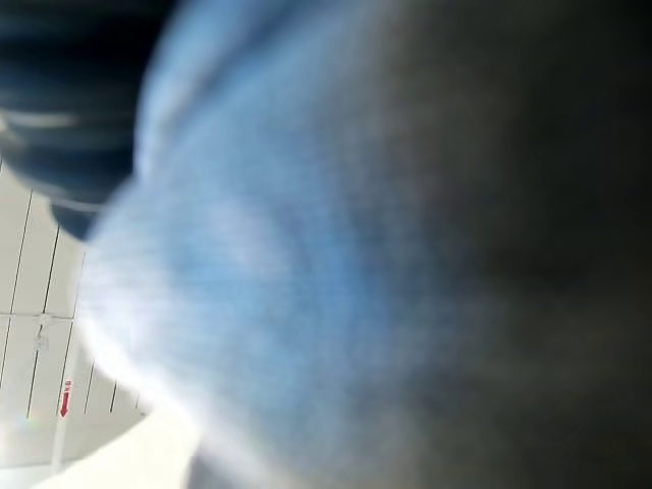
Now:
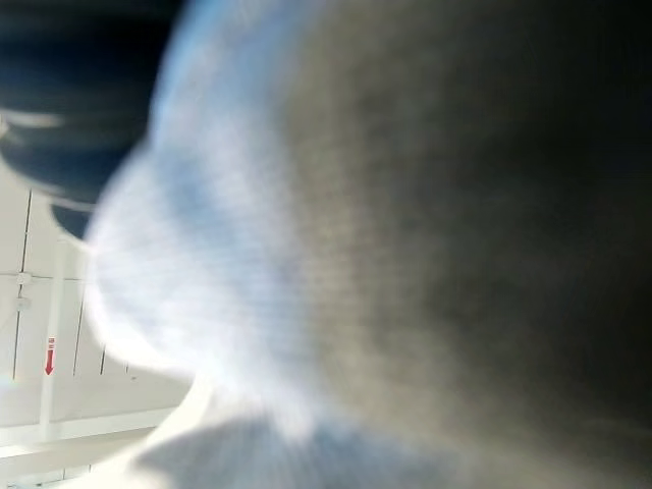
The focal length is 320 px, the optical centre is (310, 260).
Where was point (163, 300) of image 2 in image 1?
out of view
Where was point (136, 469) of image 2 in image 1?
out of view
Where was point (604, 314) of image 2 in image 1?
out of view
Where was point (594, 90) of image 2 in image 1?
out of view
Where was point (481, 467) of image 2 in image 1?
out of view
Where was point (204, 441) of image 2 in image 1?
out of view
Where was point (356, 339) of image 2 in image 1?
out of view
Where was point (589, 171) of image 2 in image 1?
out of view
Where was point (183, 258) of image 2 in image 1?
out of view
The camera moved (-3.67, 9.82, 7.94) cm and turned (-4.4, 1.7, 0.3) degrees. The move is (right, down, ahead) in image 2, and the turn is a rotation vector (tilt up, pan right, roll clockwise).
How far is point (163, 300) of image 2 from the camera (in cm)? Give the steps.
In image 1: out of view, so can't triangulate
Depth by eye ≈ 6.6 cm
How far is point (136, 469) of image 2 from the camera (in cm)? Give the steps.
In image 1: out of view, so can't triangulate
Depth by eye ≈ 6.8 cm
